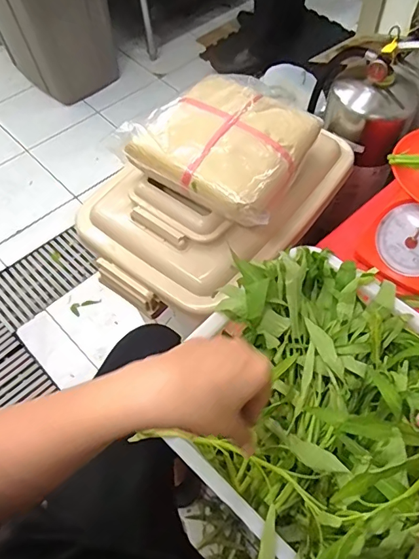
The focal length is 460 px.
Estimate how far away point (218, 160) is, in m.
0.68
